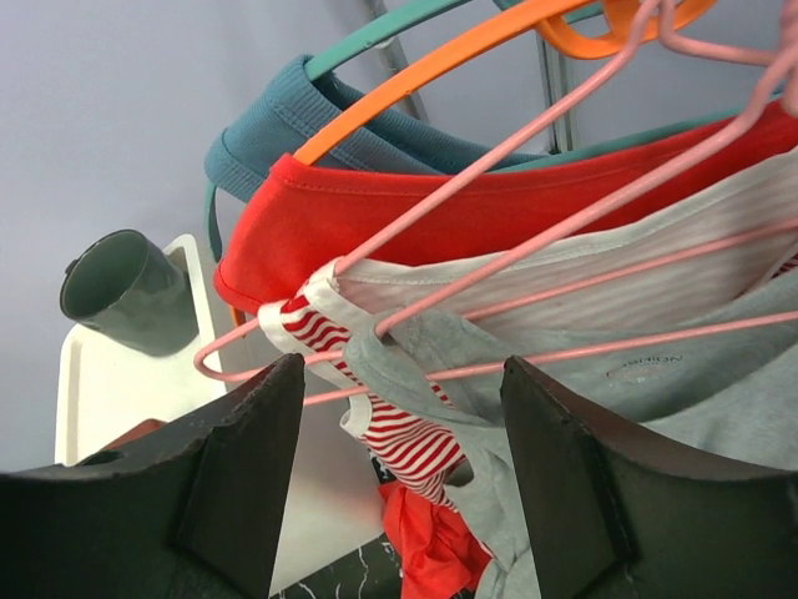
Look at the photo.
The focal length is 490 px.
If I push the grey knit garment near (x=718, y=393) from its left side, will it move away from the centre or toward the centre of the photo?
away from the centre
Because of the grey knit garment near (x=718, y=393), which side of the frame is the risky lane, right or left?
right
